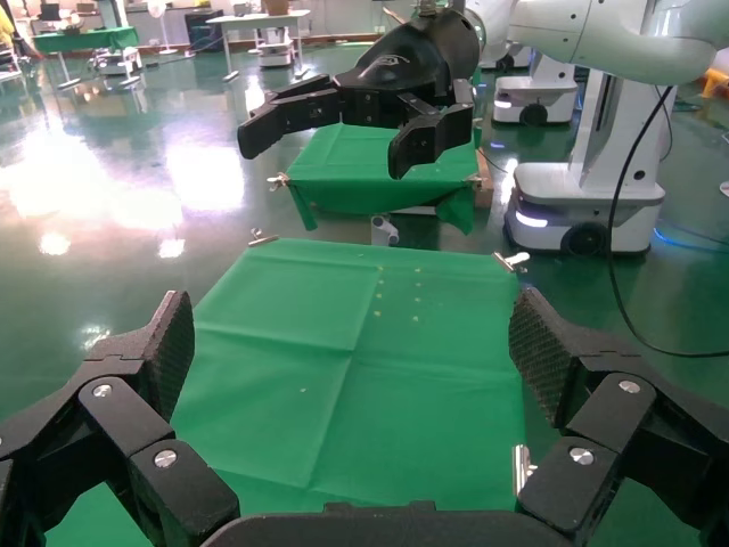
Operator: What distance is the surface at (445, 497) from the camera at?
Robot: 65.7 cm
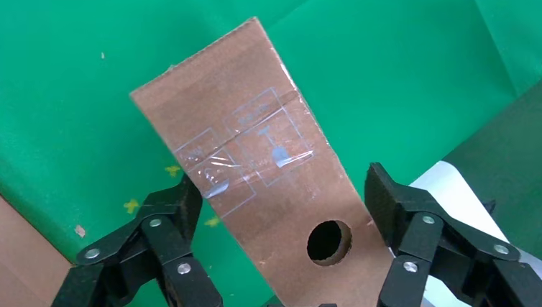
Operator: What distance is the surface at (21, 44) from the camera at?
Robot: 29.1 cm
